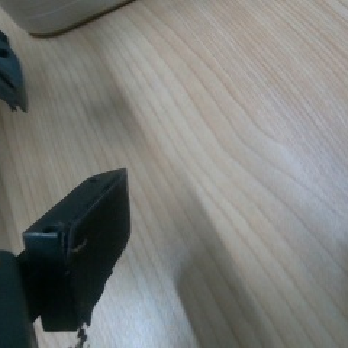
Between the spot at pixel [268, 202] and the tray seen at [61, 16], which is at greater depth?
the tray seen at [61, 16]
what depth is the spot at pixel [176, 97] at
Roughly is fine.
16 cm
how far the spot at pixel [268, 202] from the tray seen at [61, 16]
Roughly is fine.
18 cm
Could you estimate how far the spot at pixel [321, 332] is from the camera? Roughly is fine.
10 cm
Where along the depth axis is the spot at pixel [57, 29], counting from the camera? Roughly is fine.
22 cm
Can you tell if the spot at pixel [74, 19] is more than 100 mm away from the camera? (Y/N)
Y
